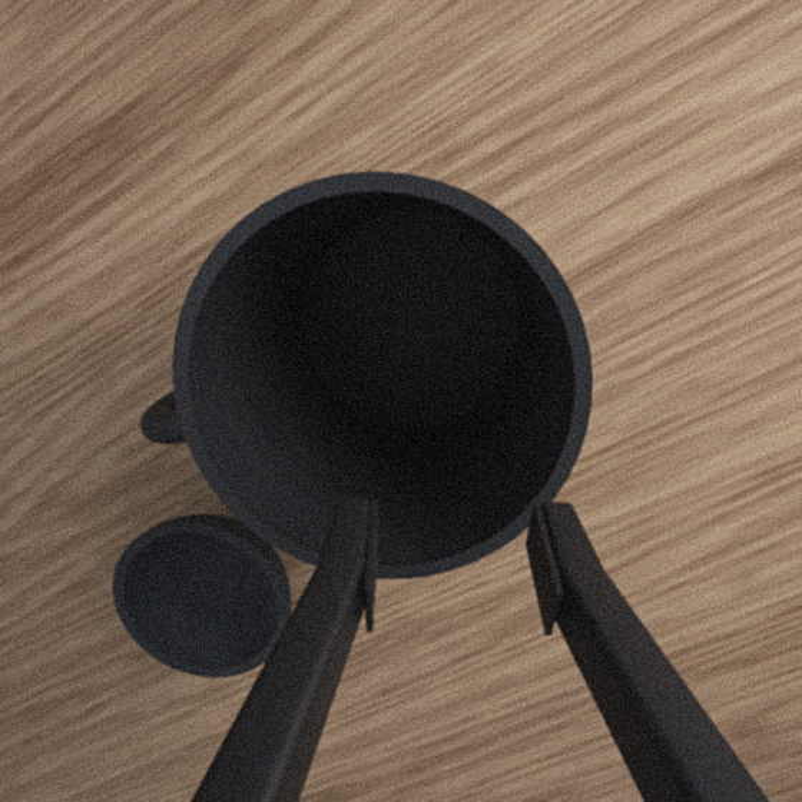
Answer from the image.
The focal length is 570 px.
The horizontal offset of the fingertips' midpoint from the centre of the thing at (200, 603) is 0.145 m.
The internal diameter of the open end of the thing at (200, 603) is 0.069 m.
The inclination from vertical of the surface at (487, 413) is 2 degrees.
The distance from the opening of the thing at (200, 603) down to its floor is 0.023 m.
